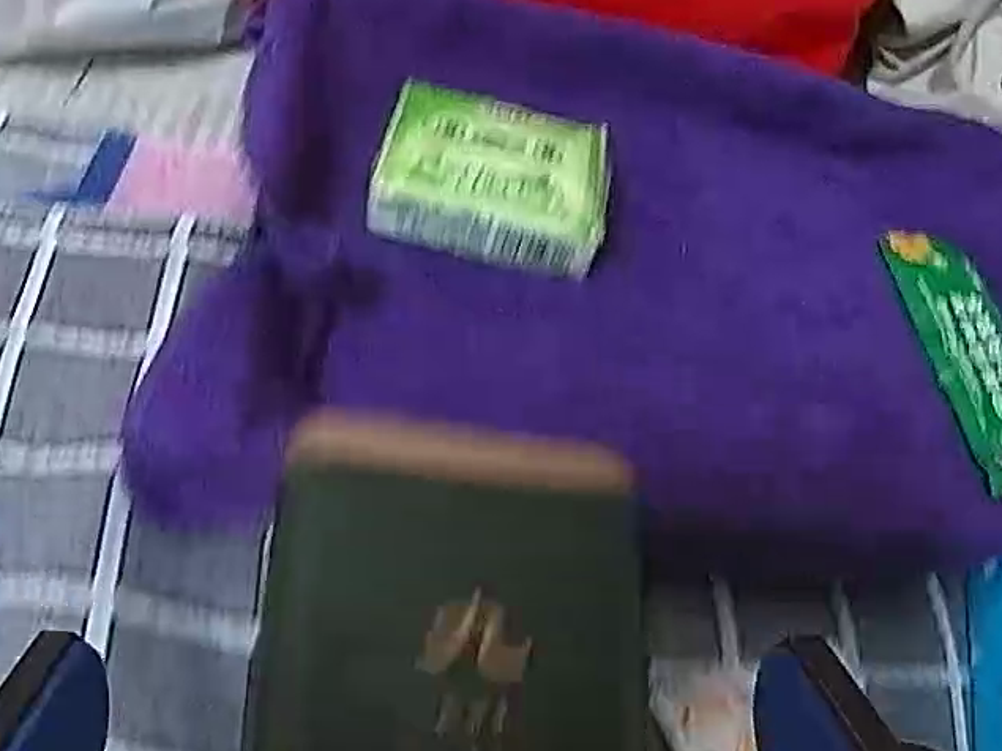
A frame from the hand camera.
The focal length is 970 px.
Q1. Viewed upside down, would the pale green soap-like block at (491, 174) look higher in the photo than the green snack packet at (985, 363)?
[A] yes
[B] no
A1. [B] no

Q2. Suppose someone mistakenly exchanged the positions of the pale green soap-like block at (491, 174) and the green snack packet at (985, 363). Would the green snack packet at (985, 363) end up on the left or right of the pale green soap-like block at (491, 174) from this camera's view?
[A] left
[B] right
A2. [A] left

